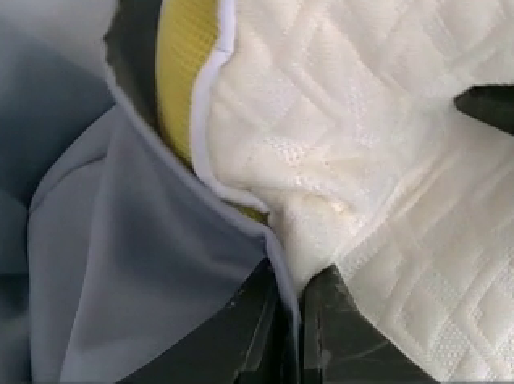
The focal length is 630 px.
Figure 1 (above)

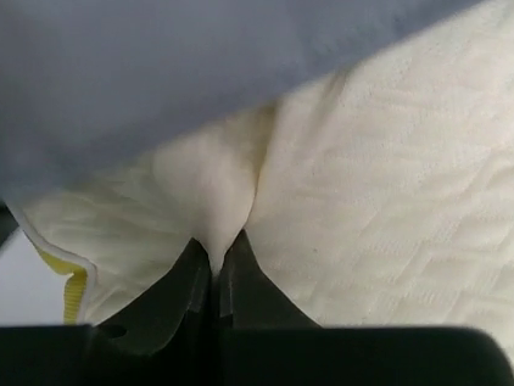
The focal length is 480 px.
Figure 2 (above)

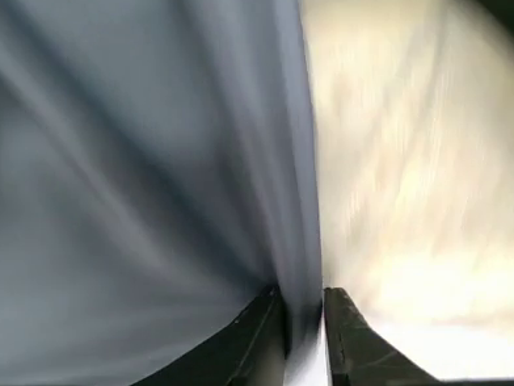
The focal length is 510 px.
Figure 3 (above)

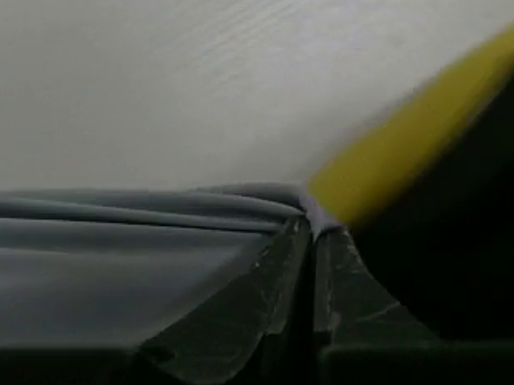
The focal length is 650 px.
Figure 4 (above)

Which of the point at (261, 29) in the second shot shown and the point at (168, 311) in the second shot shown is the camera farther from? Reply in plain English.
That would be the point at (261, 29) in the second shot shown.

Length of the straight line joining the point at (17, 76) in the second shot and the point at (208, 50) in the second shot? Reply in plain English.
It comes to 2.4 in.

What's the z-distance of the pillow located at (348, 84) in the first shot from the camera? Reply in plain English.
4.6 in, roughly.

